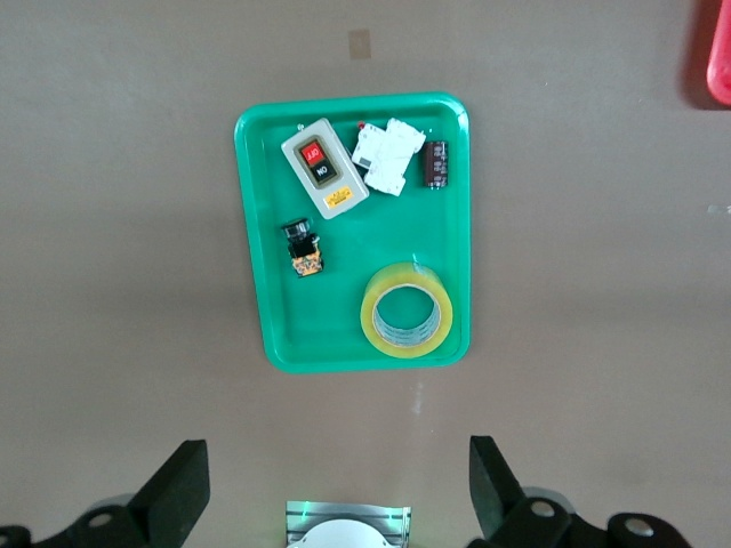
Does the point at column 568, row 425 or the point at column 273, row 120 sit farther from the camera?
the point at column 568, row 425
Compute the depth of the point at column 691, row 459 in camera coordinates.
around 64.3 centimetres
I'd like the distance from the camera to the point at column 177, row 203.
around 54.5 centimetres
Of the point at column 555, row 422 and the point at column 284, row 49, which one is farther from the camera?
the point at column 555, row 422
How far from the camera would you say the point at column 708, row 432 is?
around 62.8 centimetres
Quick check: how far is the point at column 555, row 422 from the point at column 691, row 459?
around 21.5 centimetres
